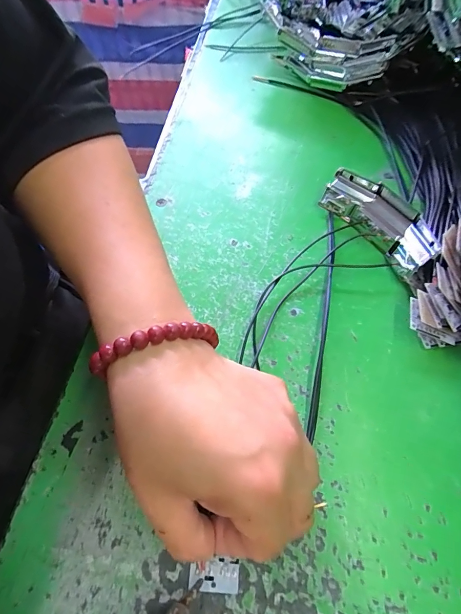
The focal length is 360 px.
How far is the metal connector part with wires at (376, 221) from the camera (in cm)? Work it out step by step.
Endpoints: (335, 172), (434, 257)
True size ~ 10.0 cm
Size in pixels = sqrt((434 - 335)**2 + (257 - 172)**2) = 130 px
Depth = focal length * true size / size in pixels = 360 * 10.0 / 130 = 27.7 cm
